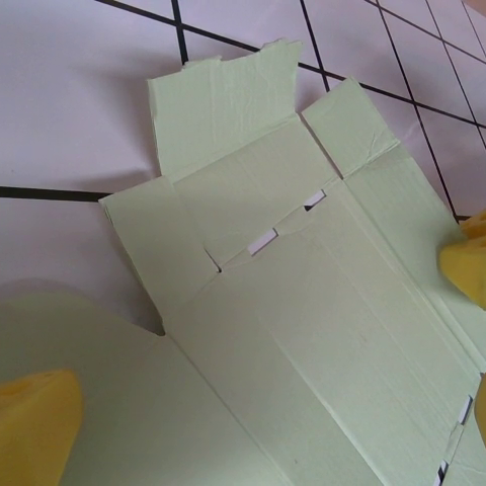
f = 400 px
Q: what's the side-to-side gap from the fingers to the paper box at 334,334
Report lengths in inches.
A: Roughly 1.1 inches right for the paper box at 334,334.
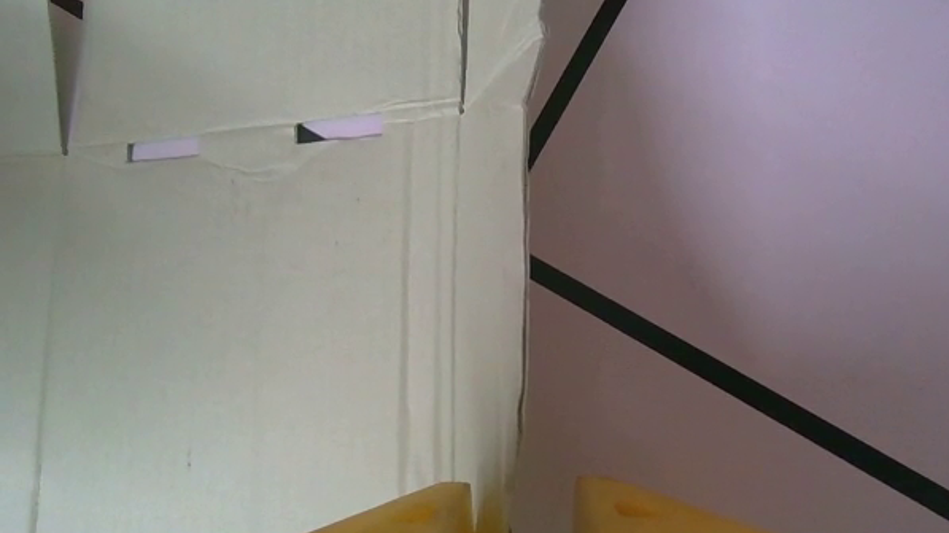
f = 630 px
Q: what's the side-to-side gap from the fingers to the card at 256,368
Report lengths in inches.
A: Roughly 2.2 inches left for the card at 256,368.
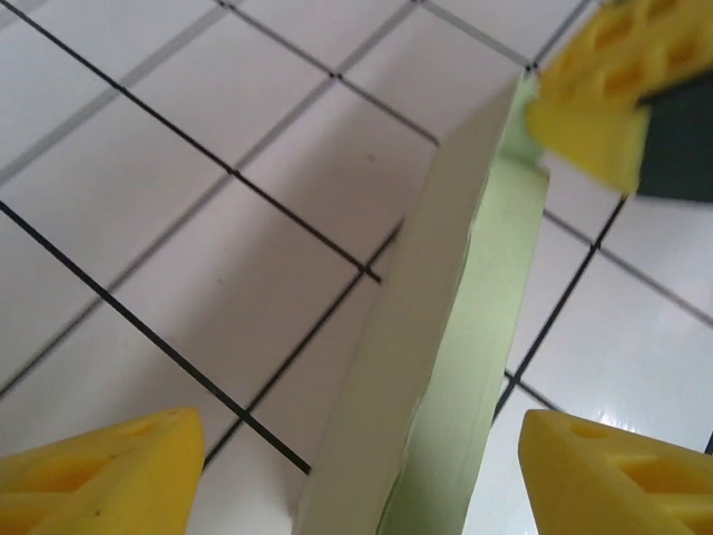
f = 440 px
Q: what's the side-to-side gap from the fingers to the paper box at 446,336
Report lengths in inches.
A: Roughly 1.0 inches right for the paper box at 446,336.
